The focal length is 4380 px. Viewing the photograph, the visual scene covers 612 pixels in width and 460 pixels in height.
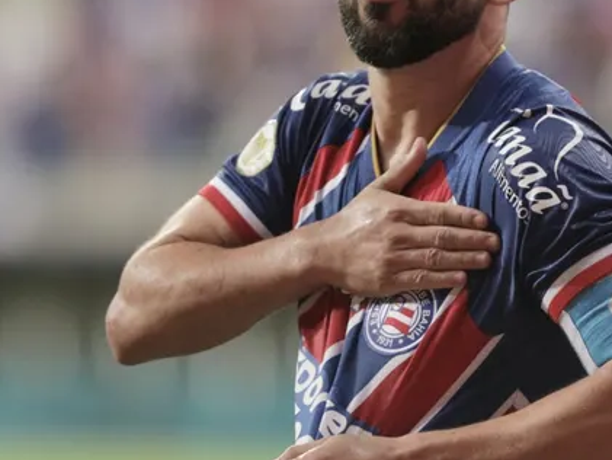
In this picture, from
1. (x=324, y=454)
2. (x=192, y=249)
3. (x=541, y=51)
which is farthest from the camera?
(x=541, y=51)

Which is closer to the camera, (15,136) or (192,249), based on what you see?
(192,249)

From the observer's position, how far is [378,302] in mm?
8058

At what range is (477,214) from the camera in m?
7.78

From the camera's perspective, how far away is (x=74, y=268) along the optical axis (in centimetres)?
4107

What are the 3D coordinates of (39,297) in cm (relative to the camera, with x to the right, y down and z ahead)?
(-249, 63, 4111)

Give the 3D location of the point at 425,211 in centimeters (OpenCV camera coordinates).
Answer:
(21, -3, 780)

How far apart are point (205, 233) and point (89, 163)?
32.8 metres

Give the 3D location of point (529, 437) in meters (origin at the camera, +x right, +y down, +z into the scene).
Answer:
(0.37, 0.35, 7.32)

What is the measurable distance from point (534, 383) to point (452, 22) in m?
0.74

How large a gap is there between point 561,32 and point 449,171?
32.6 metres

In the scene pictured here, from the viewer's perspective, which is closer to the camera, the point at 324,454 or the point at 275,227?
the point at 324,454

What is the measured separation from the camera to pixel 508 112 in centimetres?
811

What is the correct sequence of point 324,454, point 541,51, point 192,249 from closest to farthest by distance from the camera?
point 324,454, point 192,249, point 541,51

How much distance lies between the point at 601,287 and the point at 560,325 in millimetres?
217

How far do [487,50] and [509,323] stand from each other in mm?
804

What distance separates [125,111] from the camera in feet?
140

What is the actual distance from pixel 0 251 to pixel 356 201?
3323 cm

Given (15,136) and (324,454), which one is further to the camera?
(15,136)

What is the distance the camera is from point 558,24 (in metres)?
40.6

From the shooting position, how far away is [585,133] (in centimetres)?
792

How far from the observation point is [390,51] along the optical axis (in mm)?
8166

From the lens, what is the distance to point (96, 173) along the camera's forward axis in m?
41.2
